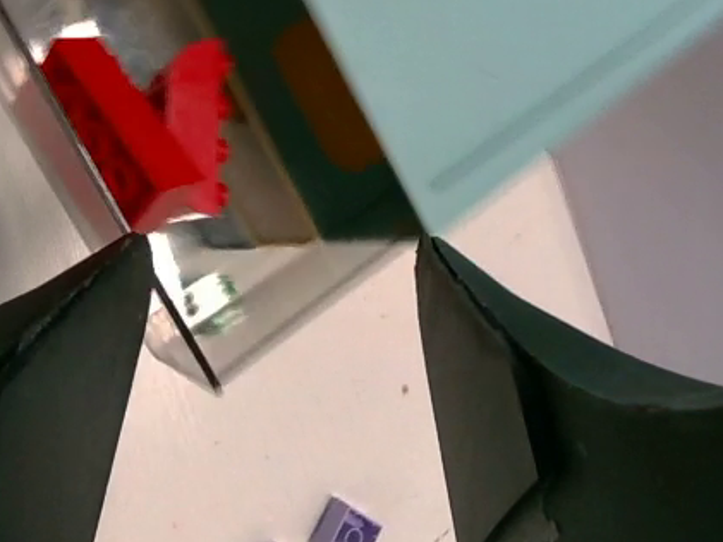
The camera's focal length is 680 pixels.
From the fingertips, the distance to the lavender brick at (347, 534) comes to 357 millimeters.
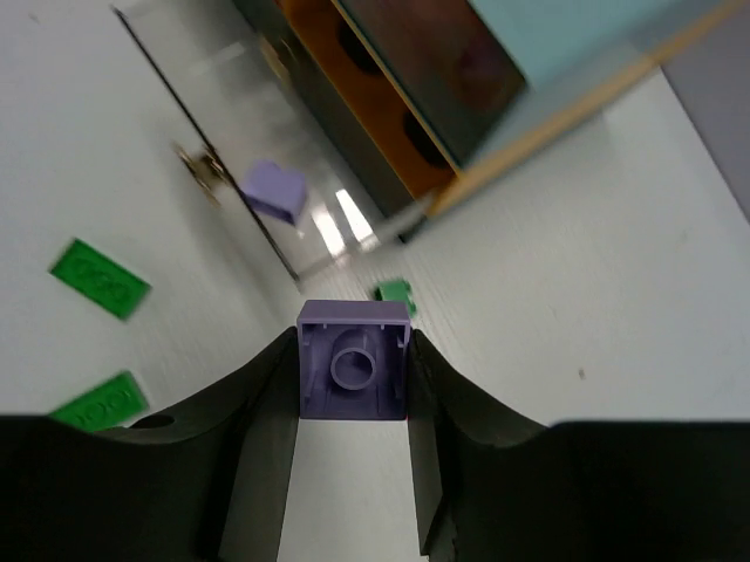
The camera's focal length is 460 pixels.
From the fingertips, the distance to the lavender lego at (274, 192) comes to 129 millimeters.
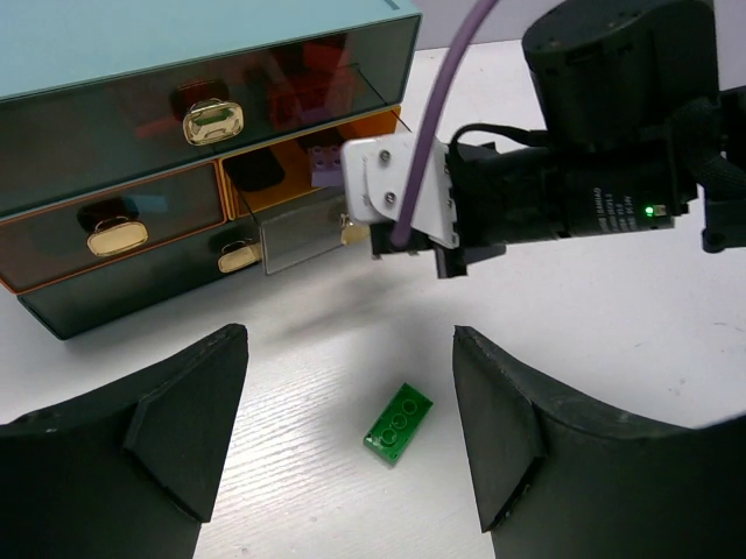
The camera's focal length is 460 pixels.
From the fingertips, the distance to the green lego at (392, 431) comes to 264 millimeters.
